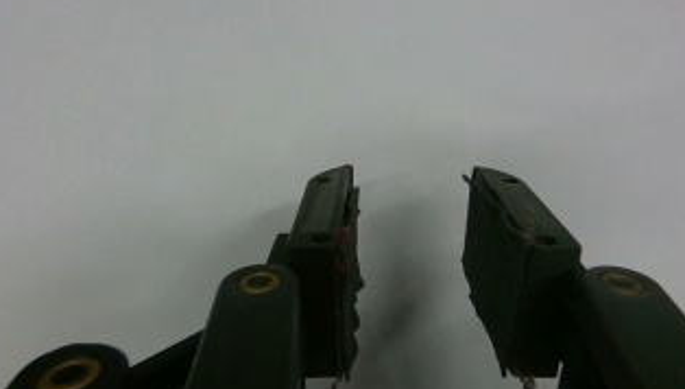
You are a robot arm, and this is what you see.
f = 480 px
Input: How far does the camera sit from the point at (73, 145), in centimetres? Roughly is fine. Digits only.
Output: 15
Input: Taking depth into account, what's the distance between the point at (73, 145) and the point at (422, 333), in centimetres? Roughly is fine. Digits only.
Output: 12
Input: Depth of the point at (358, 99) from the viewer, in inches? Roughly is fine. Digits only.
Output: 6
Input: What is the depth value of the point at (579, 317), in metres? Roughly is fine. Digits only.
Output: 0.07
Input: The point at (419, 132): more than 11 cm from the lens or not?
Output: Yes.
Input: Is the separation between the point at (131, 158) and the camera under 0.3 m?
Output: Yes.
